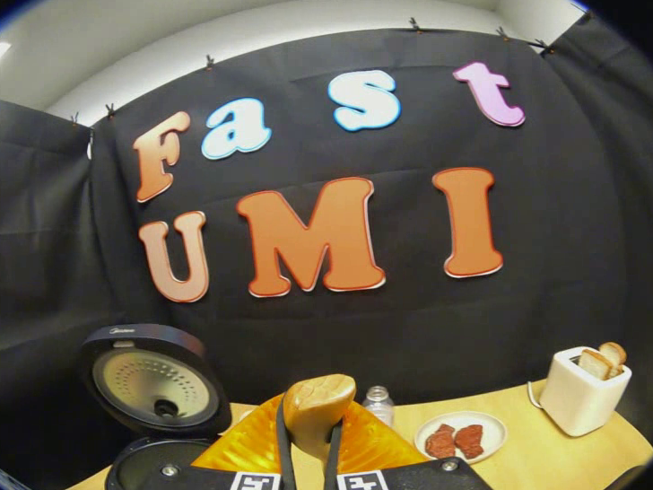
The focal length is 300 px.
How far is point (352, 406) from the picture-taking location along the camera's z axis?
0.374 ft

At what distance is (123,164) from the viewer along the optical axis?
89.1 cm

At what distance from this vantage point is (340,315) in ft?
2.281

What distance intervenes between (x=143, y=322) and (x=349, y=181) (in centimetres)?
97.6

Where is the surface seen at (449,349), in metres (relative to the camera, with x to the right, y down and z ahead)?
(0.319, 0.291, 0.629)

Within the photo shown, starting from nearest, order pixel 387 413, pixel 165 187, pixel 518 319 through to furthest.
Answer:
pixel 387 413 → pixel 518 319 → pixel 165 187

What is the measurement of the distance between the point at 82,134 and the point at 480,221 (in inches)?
65.52

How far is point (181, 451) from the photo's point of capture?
30.5cm

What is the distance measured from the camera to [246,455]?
2.82 inches

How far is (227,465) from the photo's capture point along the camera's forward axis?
0.064 meters

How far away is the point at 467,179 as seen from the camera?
2.083 ft

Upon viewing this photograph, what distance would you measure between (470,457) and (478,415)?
15.2 centimetres

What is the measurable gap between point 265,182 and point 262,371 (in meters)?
0.615

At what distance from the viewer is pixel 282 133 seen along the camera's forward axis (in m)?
0.740

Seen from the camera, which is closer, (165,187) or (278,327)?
(278,327)

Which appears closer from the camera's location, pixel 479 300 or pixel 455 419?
pixel 455 419

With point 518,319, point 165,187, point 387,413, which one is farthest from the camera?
point 165,187

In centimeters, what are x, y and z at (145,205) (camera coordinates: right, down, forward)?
(-63.6, -17.2, 85.9)

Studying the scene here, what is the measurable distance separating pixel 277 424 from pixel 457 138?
77.3cm

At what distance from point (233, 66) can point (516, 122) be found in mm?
936

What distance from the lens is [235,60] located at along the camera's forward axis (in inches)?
31.22

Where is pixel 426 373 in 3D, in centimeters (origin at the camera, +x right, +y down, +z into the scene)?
(26.8, 37.1, 63.8)

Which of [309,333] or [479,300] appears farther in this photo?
[309,333]
